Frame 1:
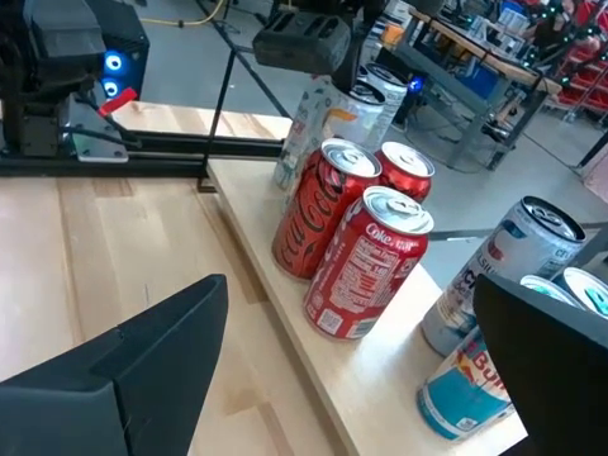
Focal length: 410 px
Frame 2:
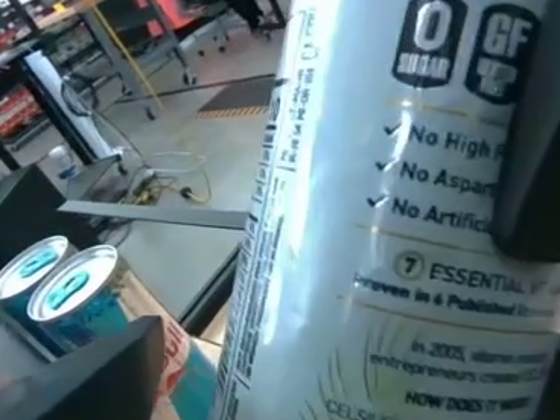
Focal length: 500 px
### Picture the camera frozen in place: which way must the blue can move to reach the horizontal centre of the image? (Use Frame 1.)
Left.

